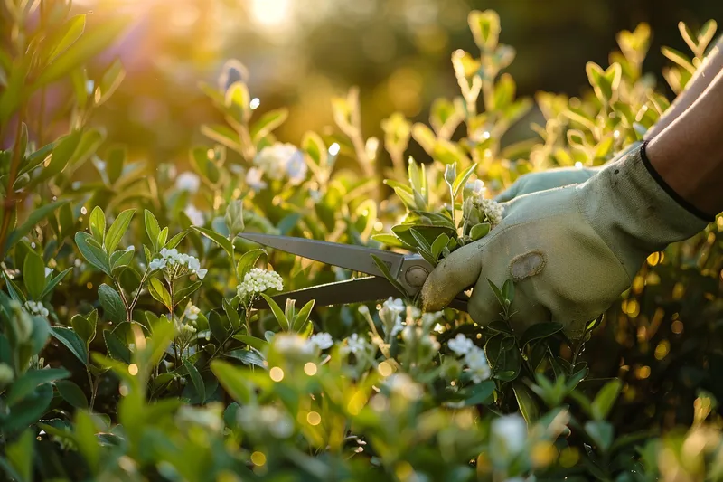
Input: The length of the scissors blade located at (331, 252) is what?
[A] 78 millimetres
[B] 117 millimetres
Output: B
